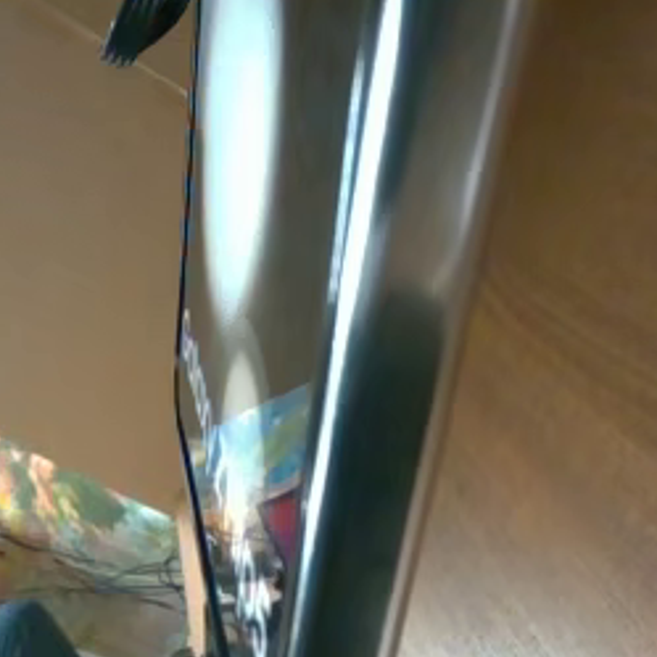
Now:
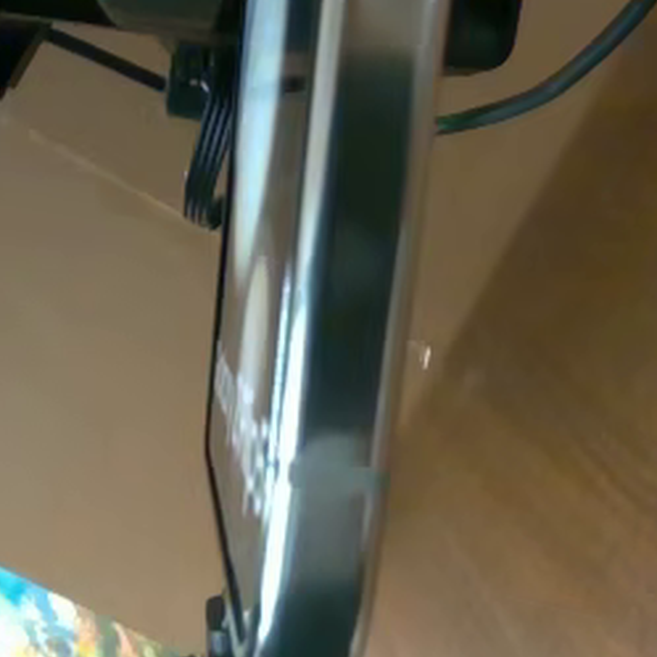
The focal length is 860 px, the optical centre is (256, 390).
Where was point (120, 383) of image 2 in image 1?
[41, 216]
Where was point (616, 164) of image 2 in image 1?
[537, 9]
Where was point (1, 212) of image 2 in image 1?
out of view
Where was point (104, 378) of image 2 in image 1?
[25, 210]
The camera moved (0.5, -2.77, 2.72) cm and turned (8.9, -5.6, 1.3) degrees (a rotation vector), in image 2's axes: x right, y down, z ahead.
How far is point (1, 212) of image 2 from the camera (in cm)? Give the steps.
Match in image 1: out of view, so can't triangulate
Depth ≈ 80.4 cm
